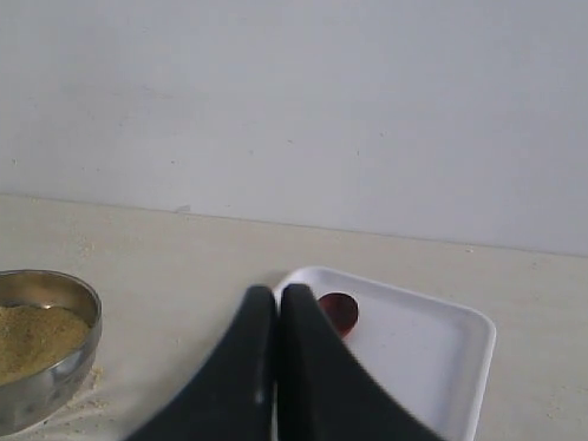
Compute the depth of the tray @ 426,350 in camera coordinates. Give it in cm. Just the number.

49.8

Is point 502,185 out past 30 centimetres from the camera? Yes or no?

yes

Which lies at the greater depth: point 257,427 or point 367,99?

point 367,99

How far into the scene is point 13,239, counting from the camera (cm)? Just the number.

64.4

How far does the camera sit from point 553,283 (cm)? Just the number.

61.7

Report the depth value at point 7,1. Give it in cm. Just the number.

63.6

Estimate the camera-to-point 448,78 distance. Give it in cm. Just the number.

60.1

